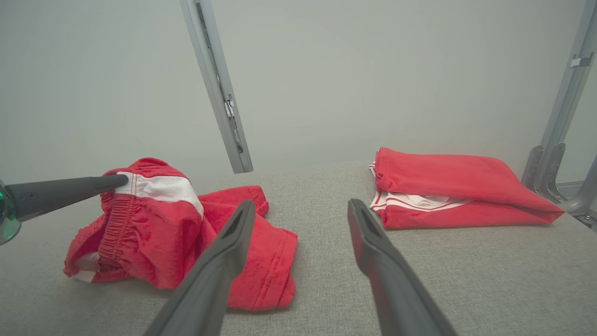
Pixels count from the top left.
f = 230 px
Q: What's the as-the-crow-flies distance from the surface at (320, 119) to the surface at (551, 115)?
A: 69.5 centimeters.
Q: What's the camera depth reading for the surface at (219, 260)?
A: 7.2 centimeters.
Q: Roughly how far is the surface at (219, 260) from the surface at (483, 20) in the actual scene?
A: 83.3 centimeters.
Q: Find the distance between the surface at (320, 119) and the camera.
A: 71.9 centimeters.
